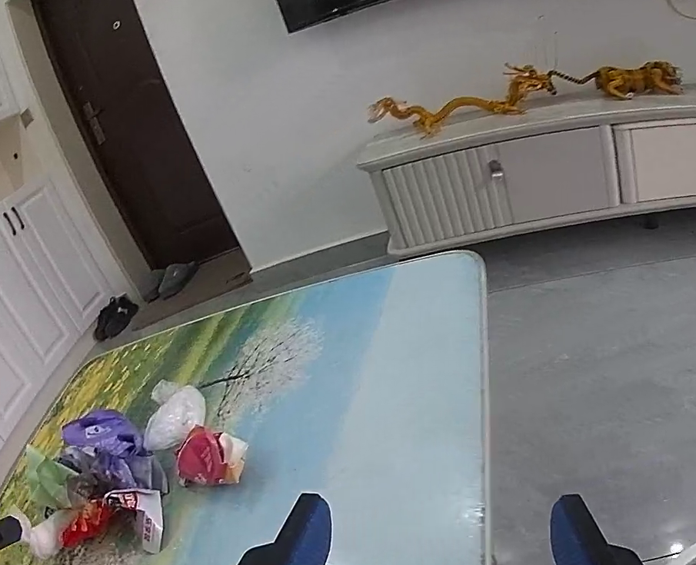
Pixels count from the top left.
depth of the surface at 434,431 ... 0.26 m
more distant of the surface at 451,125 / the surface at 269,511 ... The surface at 451,125
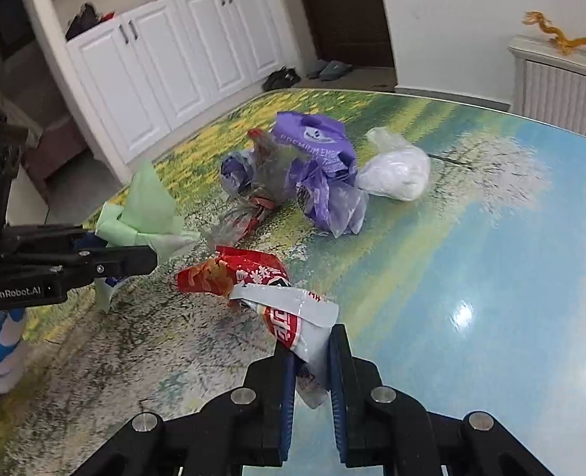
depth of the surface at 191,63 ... 1.74 m
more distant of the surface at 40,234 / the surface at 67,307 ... The surface at 67,307
